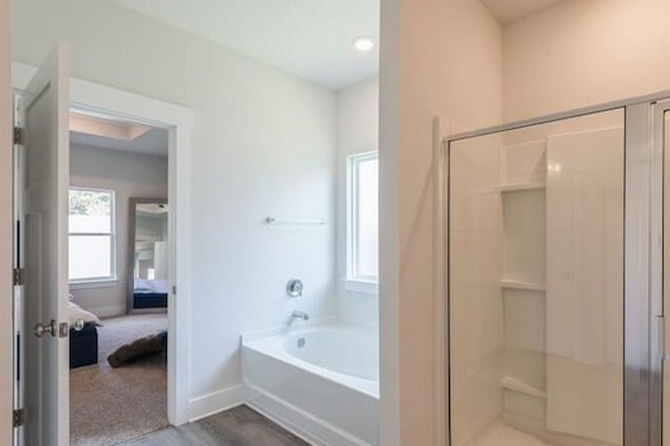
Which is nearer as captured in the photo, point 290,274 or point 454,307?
point 454,307

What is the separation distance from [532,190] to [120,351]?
150 inches

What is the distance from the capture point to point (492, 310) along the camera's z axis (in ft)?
6.69

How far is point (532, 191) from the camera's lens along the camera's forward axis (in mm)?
2052

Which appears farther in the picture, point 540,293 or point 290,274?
point 290,274

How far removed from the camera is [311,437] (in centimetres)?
227

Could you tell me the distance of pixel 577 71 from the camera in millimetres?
2046

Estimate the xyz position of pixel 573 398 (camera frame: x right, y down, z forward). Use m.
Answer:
(1.21, 0.90, 1.88)

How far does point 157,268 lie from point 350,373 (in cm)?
432

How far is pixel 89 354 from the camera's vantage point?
142 inches

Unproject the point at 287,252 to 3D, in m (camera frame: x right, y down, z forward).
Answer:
(-0.40, 0.25, 3.13)

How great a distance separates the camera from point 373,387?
2.06 m

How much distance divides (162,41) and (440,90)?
184 centimetres

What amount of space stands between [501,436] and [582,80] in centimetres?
197

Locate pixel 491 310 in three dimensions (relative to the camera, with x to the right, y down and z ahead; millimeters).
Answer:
(857, 479, 2029)

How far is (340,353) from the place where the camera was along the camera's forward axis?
10.4 feet

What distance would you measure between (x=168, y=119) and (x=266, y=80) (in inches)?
35.7

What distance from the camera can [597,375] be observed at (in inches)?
71.1

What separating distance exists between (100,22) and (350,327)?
9.27 feet

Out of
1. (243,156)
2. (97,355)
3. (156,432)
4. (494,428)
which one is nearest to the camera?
(494,428)

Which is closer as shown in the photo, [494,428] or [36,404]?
[36,404]

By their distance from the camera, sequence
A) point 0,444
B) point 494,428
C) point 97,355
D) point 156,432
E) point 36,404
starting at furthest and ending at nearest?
point 97,355, point 156,432, point 494,428, point 36,404, point 0,444

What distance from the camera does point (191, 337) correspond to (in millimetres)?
2533
